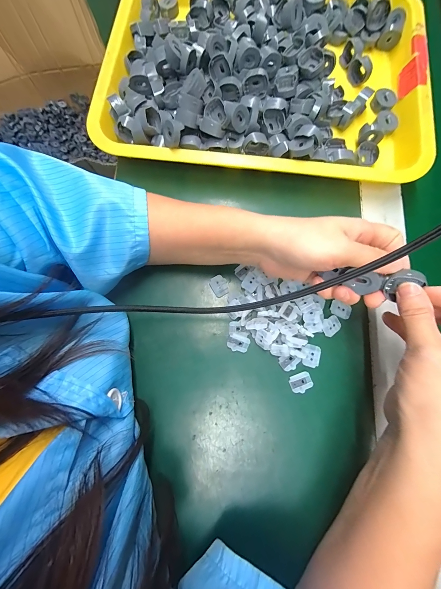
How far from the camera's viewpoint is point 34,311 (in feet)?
0.568

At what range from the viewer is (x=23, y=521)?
0.475ft

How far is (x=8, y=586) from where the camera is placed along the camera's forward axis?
0.123 m

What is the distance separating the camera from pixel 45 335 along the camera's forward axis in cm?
19.1

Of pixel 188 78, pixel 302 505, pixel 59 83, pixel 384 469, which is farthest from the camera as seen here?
pixel 59 83

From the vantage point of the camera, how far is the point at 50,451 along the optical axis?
0.165 metres

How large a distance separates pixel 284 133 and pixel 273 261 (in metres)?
0.163

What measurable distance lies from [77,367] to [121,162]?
9.17 inches

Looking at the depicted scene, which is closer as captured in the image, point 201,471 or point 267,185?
point 201,471

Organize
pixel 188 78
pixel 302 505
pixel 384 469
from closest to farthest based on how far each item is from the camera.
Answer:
pixel 384 469
pixel 302 505
pixel 188 78

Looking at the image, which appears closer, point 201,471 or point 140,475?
point 140,475

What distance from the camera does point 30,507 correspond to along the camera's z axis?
149mm

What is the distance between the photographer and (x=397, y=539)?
0.156 meters

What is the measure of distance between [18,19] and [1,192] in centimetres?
104.8

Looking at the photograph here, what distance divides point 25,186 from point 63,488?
0.219 meters

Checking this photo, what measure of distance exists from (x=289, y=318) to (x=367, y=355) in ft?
0.312

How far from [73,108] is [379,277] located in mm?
1203

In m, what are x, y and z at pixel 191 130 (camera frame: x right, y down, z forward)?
(-0.032, -0.186, 0.270)

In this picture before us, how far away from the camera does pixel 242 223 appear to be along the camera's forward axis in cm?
20.1

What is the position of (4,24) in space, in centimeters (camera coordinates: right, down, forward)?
(-66.7, -83.6, 72.6)

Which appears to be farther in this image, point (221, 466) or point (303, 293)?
point (221, 466)

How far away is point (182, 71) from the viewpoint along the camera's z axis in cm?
25.9

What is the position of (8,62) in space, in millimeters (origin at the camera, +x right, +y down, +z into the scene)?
(-697, -763, 777)
